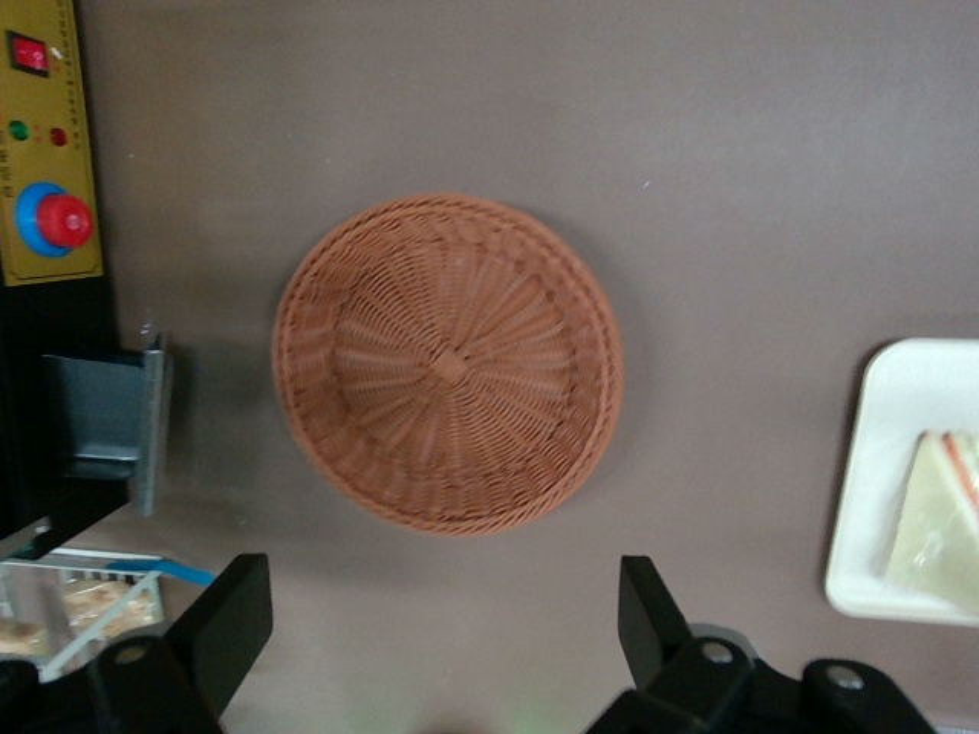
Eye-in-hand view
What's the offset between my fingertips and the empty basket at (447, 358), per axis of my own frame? Left: 27 millimeters, up: 6 millimeters, forward: 367 millimeters
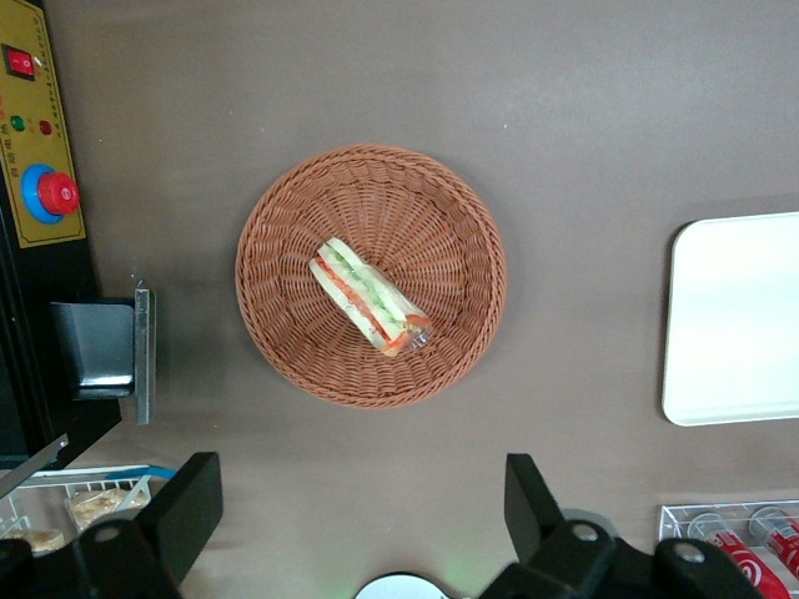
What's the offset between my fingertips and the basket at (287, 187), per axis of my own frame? Left: 105 millimeters, up: 117 millimeters, forward: 361 millimeters
